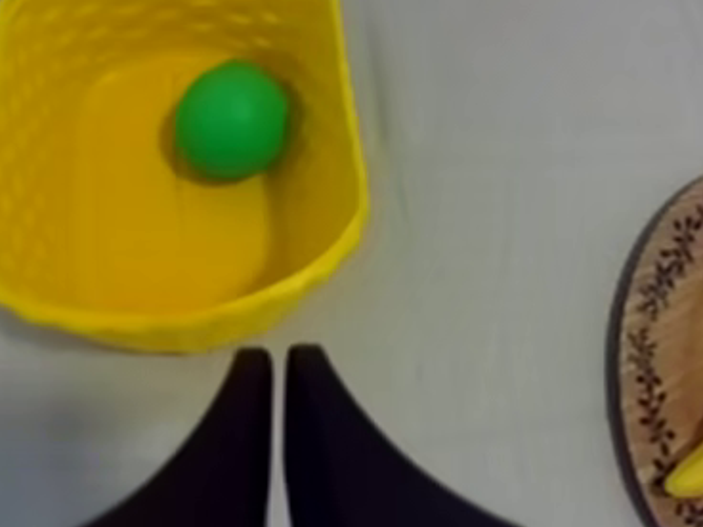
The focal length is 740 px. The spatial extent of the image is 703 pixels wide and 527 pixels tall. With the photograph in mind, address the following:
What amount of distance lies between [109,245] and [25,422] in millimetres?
121

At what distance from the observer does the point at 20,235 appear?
360 millimetres

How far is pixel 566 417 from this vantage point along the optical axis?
0.432 m

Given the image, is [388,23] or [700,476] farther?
[388,23]

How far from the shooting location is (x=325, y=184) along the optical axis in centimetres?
40.4

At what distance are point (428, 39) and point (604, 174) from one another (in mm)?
159

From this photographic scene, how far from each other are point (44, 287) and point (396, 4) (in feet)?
1.068

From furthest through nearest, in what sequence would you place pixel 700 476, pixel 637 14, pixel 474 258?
pixel 637 14
pixel 474 258
pixel 700 476

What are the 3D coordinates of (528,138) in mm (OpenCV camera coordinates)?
(123, -85, 498)

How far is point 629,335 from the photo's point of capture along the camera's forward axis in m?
0.437

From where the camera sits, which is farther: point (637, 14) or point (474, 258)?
point (637, 14)

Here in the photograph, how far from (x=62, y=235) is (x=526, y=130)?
315mm

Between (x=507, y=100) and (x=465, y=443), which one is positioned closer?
(x=465, y=443)

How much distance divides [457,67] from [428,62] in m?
0.021

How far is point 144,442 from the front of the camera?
0.412m

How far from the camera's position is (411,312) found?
0.451 meters

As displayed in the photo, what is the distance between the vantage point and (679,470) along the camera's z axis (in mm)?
403

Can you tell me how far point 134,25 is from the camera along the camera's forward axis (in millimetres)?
434

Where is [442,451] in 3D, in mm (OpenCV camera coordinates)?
(54, 110, 422)

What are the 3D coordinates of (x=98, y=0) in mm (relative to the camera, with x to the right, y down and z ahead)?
(-149, -158, 404)

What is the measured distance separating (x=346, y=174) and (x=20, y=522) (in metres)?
0.276

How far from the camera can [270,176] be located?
1.497ft

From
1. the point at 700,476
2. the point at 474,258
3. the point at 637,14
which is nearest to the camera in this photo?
the point at 700,476
